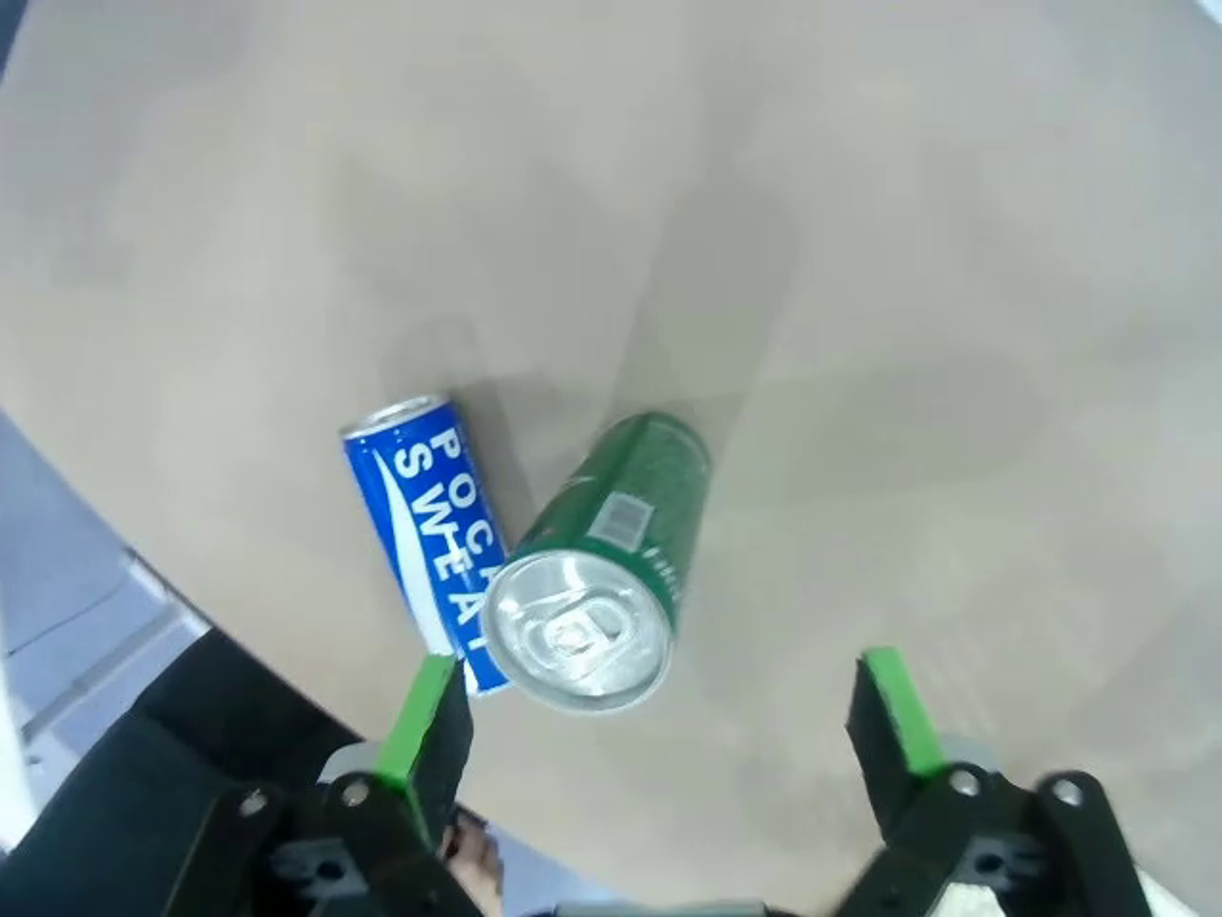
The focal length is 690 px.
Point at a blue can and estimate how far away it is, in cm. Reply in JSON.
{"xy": [430, 533], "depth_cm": 28.0}
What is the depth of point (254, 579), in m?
0.373
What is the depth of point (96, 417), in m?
0.365
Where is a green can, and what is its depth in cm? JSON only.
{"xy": [596, 566], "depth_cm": 16.9}
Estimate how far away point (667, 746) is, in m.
0.349
